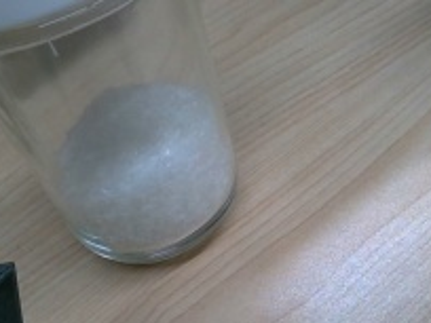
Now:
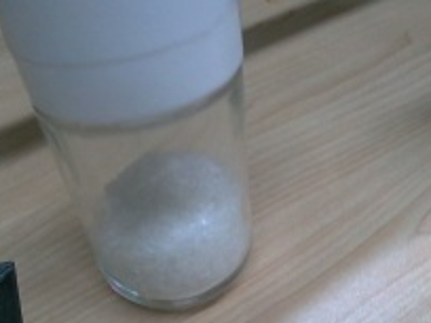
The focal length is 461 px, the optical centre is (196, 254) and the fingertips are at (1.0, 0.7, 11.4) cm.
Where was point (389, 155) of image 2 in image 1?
[400, 60]
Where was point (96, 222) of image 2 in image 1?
[54, 173]
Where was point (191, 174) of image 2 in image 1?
[156, 103]
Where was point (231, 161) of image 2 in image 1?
[200, 81]
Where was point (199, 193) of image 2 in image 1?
[164, 122]
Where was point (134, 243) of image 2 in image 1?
[90, 188]
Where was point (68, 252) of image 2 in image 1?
[42, 213]
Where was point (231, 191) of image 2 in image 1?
[201, 114]
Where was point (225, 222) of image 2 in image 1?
[194, 151]
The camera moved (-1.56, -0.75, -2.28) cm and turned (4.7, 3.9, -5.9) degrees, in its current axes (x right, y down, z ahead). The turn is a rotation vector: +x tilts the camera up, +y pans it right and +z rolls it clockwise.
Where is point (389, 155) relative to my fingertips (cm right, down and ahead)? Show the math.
Same point in image 1: (400, 60)
Lens distortion: small
Without the rotation = (400, 60) rotated by (-4.7, -3.9, 5.9) degrees = (374, 127)
Disparity in y = 127 - 155 = -28 px
Pixels from centre = 127 - 254 = -127 px
Depth = (focal length * move down - pixels from centre * move ahead) / disparity = (461 * (-0.75) - (-127) * (-2.28)) / (-28) = (-345.75 - 289.56) / (-28) = -635.31 / (-28) = 22.7 cm
Right of the camera = (x - centre x) * depth / focal length = (389 - 196) * 22.7 / 461 = 9.5 cm
Down from the camera = (y - centre y) * depth / focal length = (155 - 254) * 22.7 / 461 = -4.9 cm
From the fingertips = (right, down, depth) - fingertips = (9.5, -4.9, 22.7) - (1.0, 0.7, 11.4) = (8.5, -5.6, 11.3) cm
Between the fingers? no
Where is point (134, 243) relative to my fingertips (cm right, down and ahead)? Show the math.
Same point in image 1: (90, 188)
Lens distortion: small
Without the rotation = (90, 188) rotated by (-4.7, -3.9, 5.9) degrees = (63, 213)
Disparity in x = 63 - 134 = -71 px
Pixels from centre = 63 - 196 = -133 px
Depth = (focal length * move right - pixels from centre * move ahead) / disparity = (461 * (-1.56) - (-133) * (-2.28)) / (-71) = (-719.16 - 303.24) / (-71) = -1022.4 / (-71) = 14.4 cm
Right of the camera = (x - centre x) * depth / focal length = (134 - 196) * 14.4 / 461 = -1.9 cm
Down from the camera = (y - centre y) * depth / focal length = (243 - 254) * 14.4 / 461 = -0.3 cm
From the fingertips = (right, down, depth) - fingertips = (-1.9, -0.3, 14.4) - (1.0, 0.7, 11.4) = (-2.9, -1.0, 3.0) cm
Between the fingers? no
